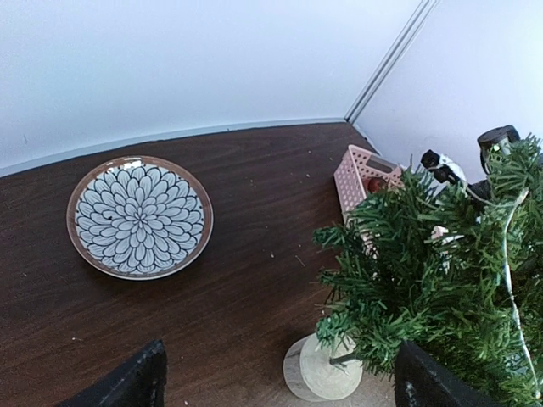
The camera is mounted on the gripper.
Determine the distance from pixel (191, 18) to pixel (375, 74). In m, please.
0.605 metres
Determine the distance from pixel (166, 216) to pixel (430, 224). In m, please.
0.349 metres
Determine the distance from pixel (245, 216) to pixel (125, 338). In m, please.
0.266 metres
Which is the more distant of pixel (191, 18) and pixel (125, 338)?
Pixel (191, 18)
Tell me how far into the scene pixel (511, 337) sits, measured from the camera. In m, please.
0.094 metres
